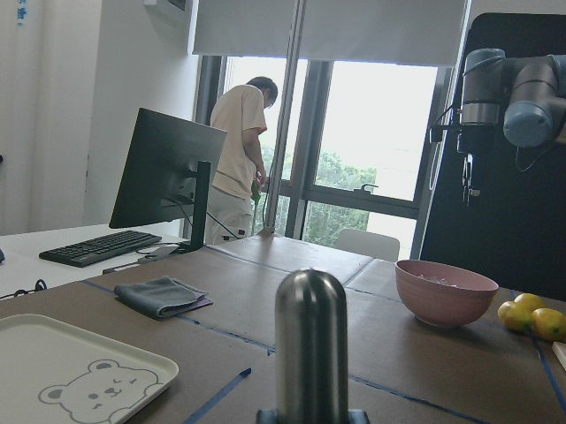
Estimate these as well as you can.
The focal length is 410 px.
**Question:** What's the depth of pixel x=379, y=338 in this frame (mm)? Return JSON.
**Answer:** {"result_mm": 698}

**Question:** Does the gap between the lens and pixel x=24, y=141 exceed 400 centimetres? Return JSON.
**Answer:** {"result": false}

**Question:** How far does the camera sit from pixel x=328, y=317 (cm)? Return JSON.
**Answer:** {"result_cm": 11.7}

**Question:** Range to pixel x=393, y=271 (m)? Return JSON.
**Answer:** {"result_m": 1.188}

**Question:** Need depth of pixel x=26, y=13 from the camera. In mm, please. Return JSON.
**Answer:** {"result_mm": 2145}

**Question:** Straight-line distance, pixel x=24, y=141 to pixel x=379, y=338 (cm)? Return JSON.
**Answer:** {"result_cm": 232.5}

